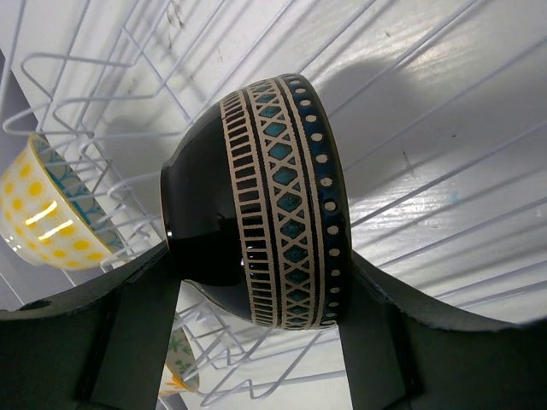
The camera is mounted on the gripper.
> farther from camera: the spot at pixel x=53, y=268 than the spot at pixel x=97, y=48?
yep
> Depth of the spot at pixel x=352, y=78 from the viewer? Roughly is fine.
19 cm
> Farther one, the spot at pixel x=219, y=131 or the spot at pixel x=525, y=60?
the spot at pixel x=525, y=60
> In the actual world, the spot at pixel x=181, y=231 is how far from the spot at pixel x=70, y=252? Roughly is fine.
17 cm
> Are the camera and the spot at pixel x=70, y=252 separated by more than 10 cm?
yep
> What's the camera's distance to the spot at pixel x=181, y=231? Roughly is fine.
11 cm
